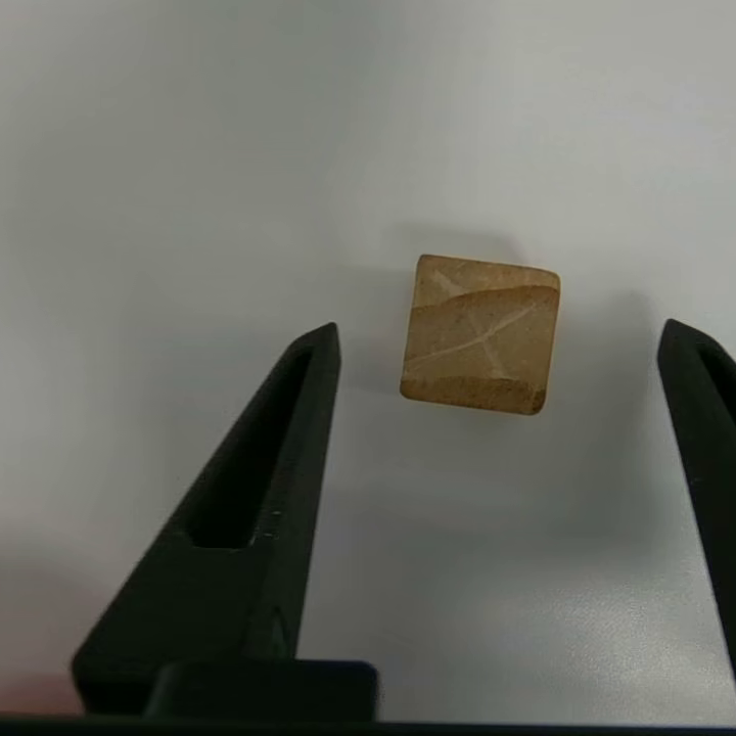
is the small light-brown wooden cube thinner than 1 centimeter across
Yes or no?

no

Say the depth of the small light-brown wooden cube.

11.1 centimeters

